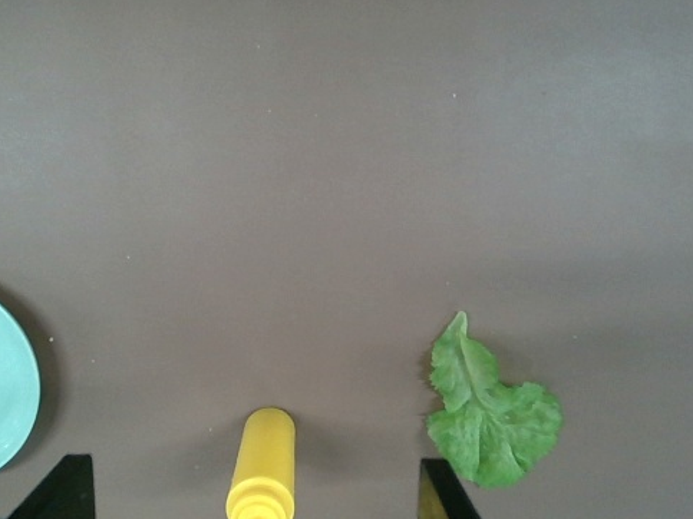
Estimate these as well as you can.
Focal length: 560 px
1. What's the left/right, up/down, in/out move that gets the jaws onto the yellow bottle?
Left 1.2 centimetres, then down 11.8 centimetres, then forward 19.4 centimetres.
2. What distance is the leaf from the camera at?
51.0 centimetres.
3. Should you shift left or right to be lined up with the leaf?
Right.
